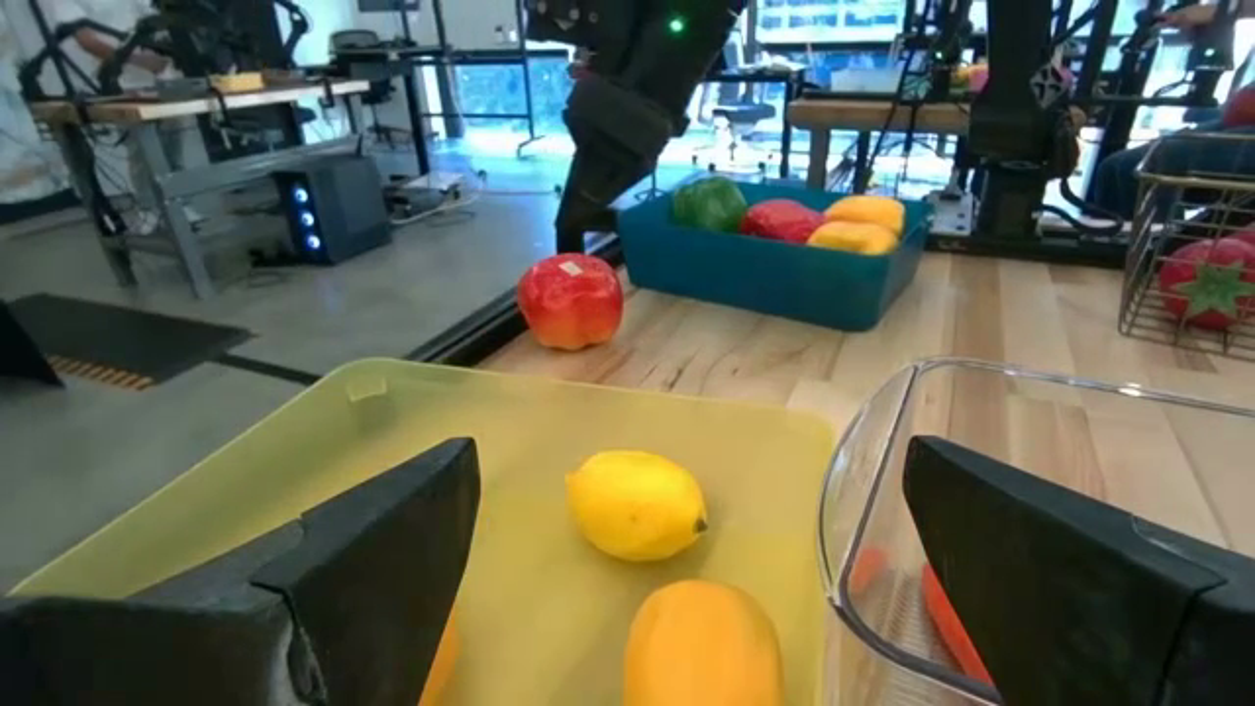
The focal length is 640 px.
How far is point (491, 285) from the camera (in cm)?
300.1
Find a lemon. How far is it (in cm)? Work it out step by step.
Position in the image: (634, 493)
Opposite edges: (571, 505), (704, 505)
Size in the image = 704 − 571 = 133 px
Physical size ≈ 6.0 cm
Depth = focal length × physical size / size in the image = 640 × 6.0 / 133 = 28.9 cm
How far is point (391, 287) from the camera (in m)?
3.010
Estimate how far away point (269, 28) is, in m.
3.273
